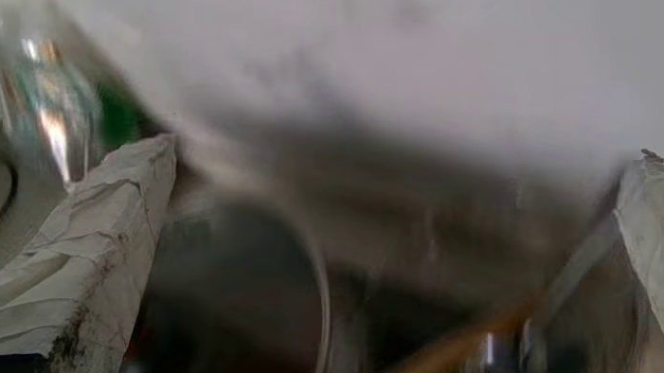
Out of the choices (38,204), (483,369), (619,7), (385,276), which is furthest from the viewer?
(38,204)

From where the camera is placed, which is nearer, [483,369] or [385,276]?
[483,369]

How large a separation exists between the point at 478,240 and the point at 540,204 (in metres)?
0.07

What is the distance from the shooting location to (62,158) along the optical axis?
24.74 inches

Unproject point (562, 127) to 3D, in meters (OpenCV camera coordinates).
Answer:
(0.124, -0.032, 0.333)

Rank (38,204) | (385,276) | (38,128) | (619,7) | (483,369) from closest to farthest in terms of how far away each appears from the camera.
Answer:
1. (619,7)
2. (483,369)
3. (385,276)
4. (38,128)
5. (38,204)

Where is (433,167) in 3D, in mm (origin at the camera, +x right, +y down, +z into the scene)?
(72, -14, 439)

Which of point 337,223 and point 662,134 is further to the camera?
point 337,223

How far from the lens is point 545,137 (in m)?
0.35

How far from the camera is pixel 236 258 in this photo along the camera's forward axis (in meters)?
0.50

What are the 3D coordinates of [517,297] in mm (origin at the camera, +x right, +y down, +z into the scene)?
(124, 74, 411)

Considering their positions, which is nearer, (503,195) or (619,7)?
(619,7)

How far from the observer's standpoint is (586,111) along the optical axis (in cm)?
31.4

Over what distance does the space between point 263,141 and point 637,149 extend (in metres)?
0.32

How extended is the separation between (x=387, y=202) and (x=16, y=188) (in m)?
0.60

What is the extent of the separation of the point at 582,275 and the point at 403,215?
16.5 centimetres

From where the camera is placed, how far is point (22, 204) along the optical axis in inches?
33.17

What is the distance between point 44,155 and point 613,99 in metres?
0.56

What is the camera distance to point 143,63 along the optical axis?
1.757ft

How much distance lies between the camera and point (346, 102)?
422 mm

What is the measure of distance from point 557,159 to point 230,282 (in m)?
0.27

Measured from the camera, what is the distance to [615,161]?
33.6 cm

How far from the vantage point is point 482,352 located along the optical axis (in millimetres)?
383
